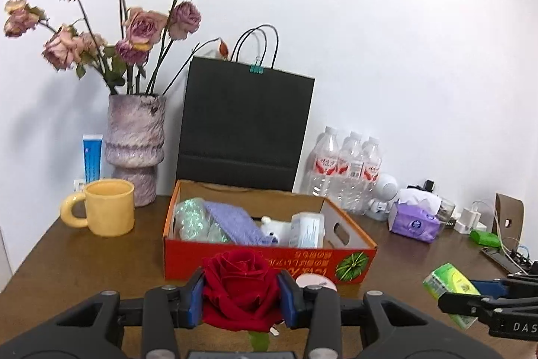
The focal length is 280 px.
**Horizontal centring check: should the yellow mug move left or right, with the camera held still? Return JSON.**
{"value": "right"}

**With the black paper bag near (x=245, y=132) as the goal, is the required motion of the yellow mug to the left or to the right in the image? Return JSON.**
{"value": "right"}

**Would you say the black paper bag near (x=245, y=132) is narrower than 0.5 m? Return JSON.**
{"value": true}

**Where is the black paper bag near (x=245, y=132) vertically in the frame compared to the yellow mug, up or down? Return JSON.**
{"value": "up"}

